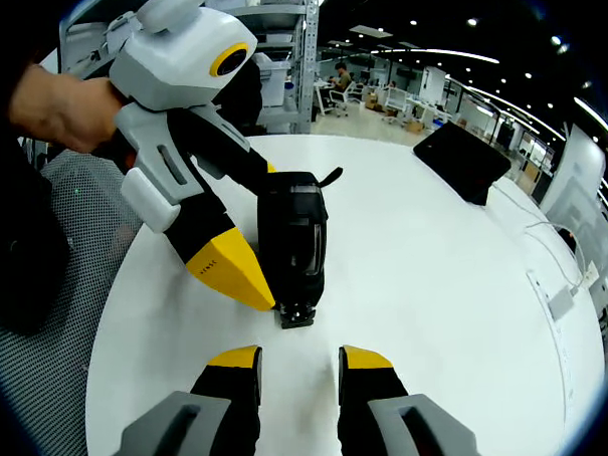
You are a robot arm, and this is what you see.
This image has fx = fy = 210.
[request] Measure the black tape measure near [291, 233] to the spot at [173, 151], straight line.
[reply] 82 mm
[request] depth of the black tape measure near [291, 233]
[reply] 128 mm
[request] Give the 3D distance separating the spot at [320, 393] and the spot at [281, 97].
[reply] 1144 mm
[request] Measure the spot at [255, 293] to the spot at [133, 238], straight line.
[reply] 245 mm
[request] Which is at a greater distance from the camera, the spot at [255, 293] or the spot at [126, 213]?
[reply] the spot at [126, 213]
